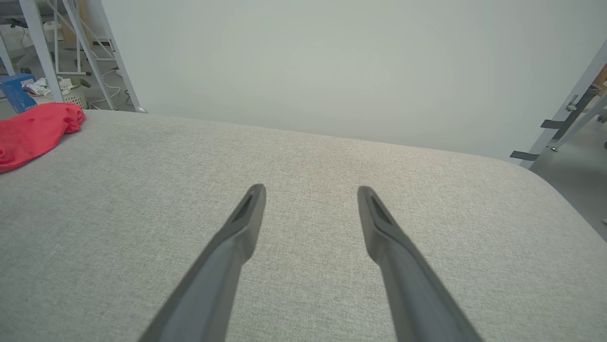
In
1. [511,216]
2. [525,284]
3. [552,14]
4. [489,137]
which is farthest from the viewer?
[489,137]

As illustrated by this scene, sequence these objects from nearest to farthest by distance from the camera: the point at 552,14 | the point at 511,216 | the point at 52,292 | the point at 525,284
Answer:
1. the point at 52,292
2. the point at 525,284
3. the point at 511,216
4. the point at 552,14

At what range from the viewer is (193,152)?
1.204ft

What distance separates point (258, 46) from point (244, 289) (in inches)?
21.68

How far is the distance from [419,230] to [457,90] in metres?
0.412

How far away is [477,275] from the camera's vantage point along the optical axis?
0.228 meters

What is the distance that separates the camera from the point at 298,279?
0.217m

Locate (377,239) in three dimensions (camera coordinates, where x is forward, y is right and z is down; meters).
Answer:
(0.081, 0.026, 0.024)

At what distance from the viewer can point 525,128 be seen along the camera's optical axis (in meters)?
0.528

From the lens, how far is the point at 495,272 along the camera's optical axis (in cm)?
23.2

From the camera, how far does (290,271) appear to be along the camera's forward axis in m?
0.222

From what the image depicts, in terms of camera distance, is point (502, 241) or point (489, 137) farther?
point (489, 137)

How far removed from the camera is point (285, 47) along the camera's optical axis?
556mm

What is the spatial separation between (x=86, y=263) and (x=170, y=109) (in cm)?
65.3

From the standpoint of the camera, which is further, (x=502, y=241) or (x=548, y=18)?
(x=548, y=18)

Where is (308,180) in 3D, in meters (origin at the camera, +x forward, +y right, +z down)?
(0.329, 0.007, 0.015)

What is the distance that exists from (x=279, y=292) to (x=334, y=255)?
0.065 metres

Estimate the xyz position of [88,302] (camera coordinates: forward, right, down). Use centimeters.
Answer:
(19.5, -18.8, 11.6)

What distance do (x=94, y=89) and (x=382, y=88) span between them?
1.812 metres

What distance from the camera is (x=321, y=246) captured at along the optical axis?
0.801 ft

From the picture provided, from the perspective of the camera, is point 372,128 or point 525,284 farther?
point 372,128

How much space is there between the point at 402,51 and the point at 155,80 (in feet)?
2.302

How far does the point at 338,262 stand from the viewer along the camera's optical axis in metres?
0.231
